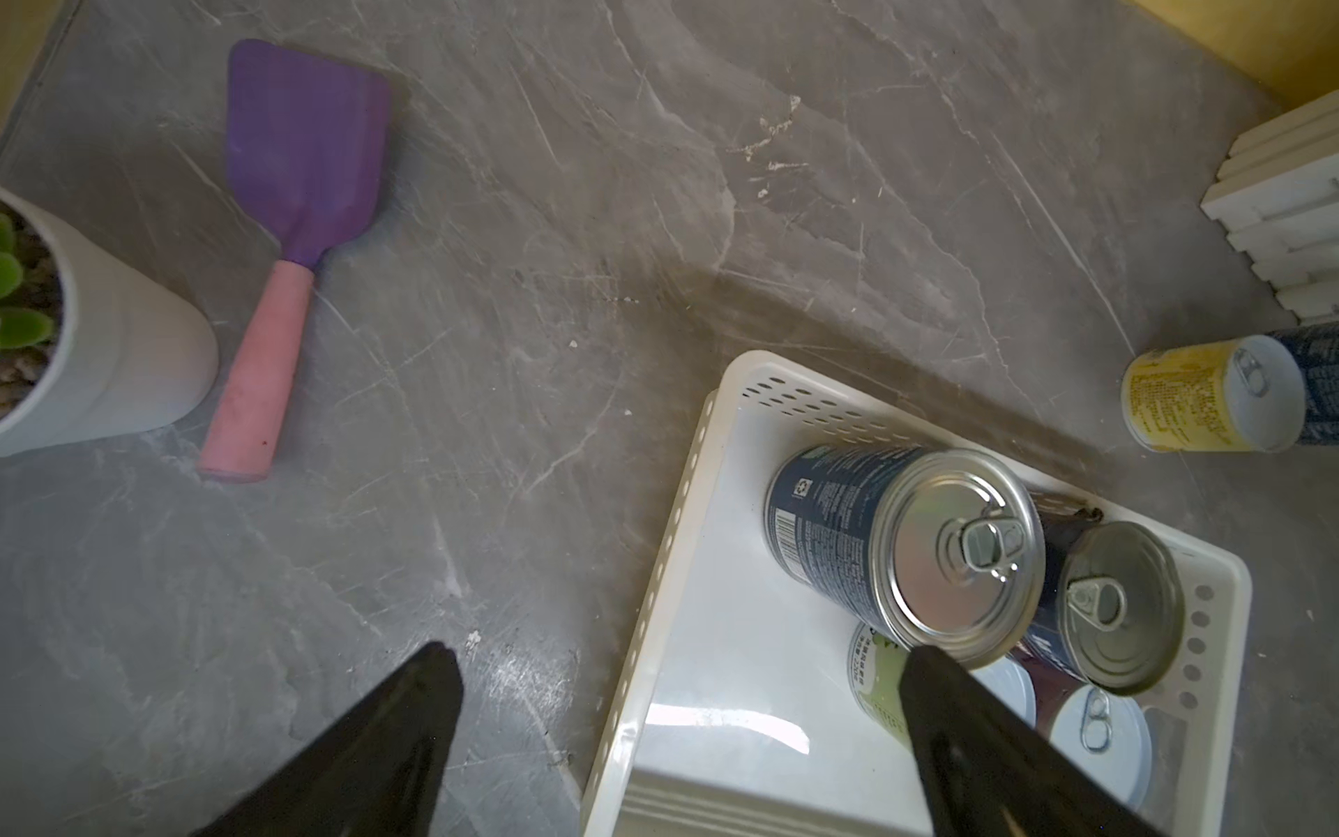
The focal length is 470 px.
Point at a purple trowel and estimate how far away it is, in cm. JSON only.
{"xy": [309, 109], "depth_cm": 24.2}
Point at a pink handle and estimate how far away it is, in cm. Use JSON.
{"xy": [248, 420], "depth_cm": 21.5}
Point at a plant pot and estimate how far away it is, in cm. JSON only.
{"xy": [132, 367], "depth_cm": 18.3}
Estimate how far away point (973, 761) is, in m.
0.074
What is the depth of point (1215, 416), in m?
0.318
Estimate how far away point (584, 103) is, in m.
0.291
